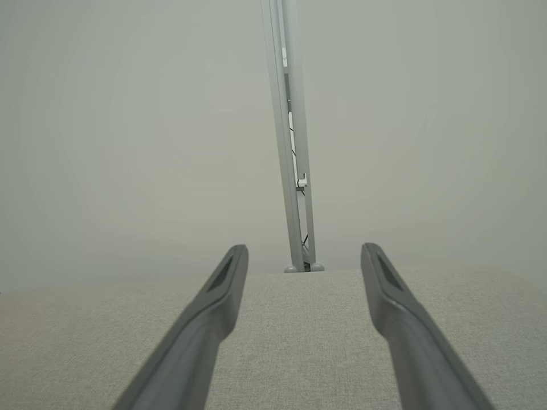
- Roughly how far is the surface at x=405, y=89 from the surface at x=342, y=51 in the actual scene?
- roughly 16.5 cm
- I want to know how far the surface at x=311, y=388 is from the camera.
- roughly 24.3 cm
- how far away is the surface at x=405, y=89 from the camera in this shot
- roughly 62.9 cm
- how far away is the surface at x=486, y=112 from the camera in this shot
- roughly 60.9 cm
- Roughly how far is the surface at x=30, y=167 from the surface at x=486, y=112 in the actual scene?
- roughly 112.7 cm
